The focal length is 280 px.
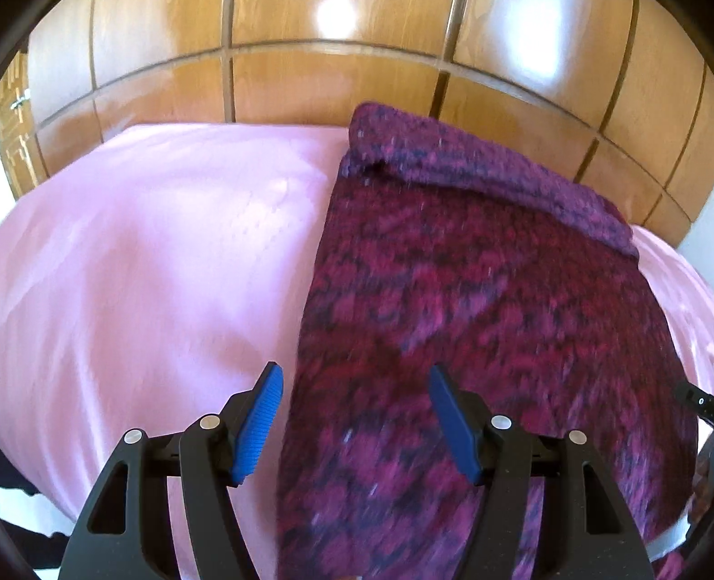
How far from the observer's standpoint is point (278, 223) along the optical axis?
0.225m

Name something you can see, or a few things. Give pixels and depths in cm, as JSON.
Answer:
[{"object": "pink sheet", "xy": [143, 266], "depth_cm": 17.7}, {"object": "glossy wooden panelling", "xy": [275, 99], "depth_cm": 41.6}]

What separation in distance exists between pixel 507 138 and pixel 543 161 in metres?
0.107

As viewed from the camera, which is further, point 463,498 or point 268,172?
point 268,172

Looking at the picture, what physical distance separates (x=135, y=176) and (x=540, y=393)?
1.583ft

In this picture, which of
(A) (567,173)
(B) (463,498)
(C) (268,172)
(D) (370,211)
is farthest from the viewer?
(A) (567,173)

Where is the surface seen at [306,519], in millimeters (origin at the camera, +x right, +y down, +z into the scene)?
(-20, 92, 83)

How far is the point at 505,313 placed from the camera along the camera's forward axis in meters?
0.154

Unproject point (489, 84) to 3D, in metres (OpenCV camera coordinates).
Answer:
(0.239, -0.372, 0.361)

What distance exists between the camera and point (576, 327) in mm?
151

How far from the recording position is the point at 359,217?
20.4 centimetres

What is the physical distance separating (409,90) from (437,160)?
283 mm

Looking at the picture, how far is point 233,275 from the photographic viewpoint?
0.183 meters

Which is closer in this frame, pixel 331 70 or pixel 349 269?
pixel 349 269

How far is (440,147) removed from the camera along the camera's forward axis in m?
0.238

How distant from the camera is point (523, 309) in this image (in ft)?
0.514

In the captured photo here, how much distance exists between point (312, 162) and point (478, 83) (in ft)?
1.159

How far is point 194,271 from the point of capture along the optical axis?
180 mm
